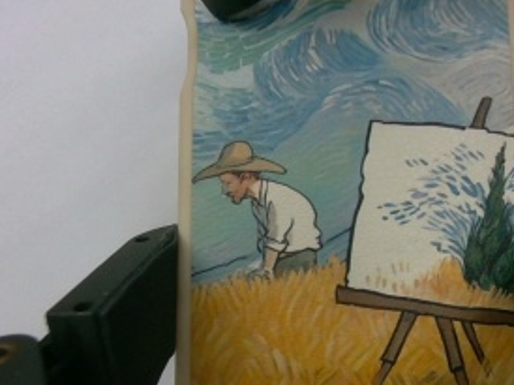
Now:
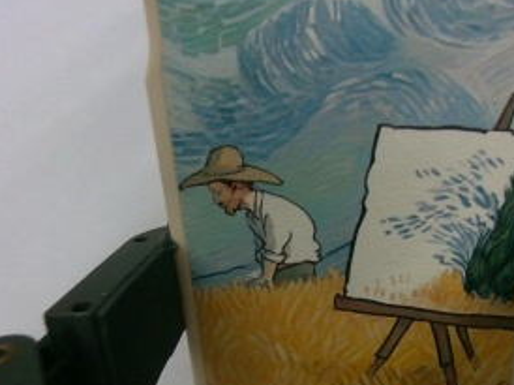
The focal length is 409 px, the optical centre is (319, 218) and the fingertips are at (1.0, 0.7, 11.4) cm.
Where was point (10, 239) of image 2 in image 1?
[26, 245]
